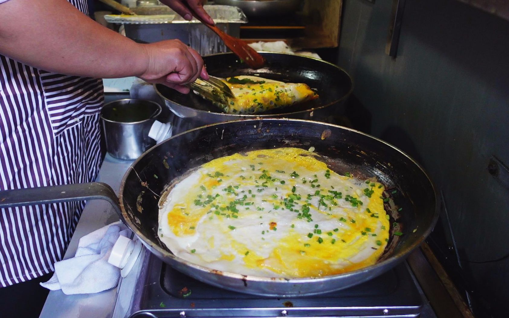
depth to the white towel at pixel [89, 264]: 665 millimetres
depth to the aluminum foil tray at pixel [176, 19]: 1101 millimetres
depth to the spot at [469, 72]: 677 millimetres
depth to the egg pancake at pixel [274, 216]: 682 millimetres
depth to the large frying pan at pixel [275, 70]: 1022 millimetres
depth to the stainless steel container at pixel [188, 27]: 1060 millimetres
